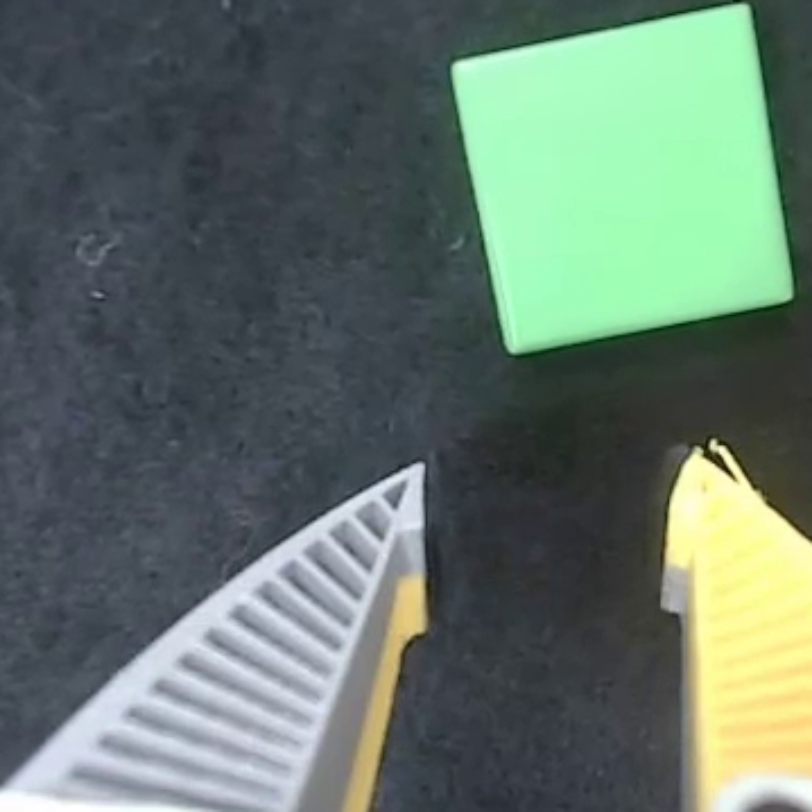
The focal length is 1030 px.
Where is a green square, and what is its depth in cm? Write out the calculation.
Position in the image: (623, 173)
Edge pixels: (598, 31), (657, 329)
Size in the image = sqrt((657 - 598)^2 + (329 - 31)^2) = 304 px
Real size ≈ 3.5 cm
Depth = focal length * real size / size in the image = 1030 * 3.5 / 304 = 11.9 cm
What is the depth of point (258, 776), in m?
0.08
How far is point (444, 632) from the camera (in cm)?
14.1
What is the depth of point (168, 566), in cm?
13.9
